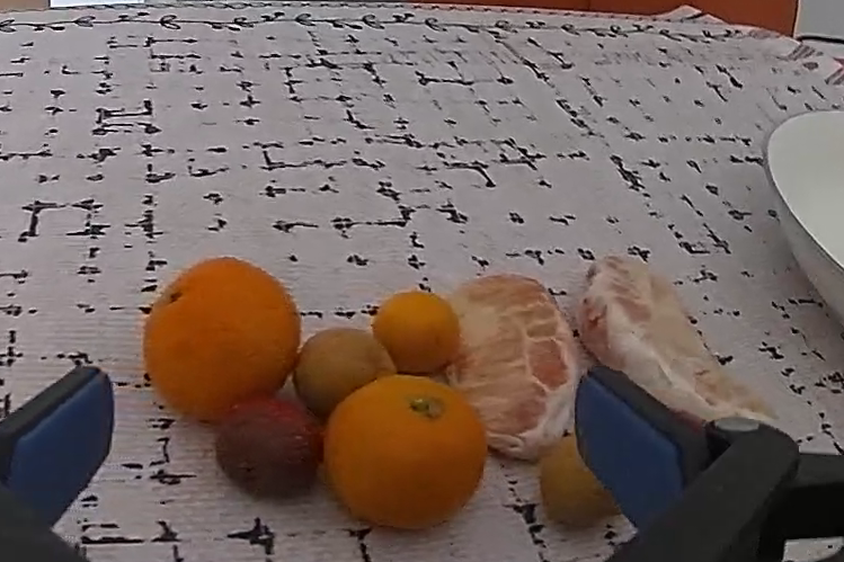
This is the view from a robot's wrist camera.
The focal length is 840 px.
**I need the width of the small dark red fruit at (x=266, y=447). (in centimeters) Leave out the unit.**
2.6

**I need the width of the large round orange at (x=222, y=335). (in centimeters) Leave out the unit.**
4.2

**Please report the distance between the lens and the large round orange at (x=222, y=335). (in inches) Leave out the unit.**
8.0

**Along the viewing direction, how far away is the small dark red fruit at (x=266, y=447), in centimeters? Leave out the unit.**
19.0

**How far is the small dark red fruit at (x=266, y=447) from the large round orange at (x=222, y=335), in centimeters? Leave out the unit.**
3.1

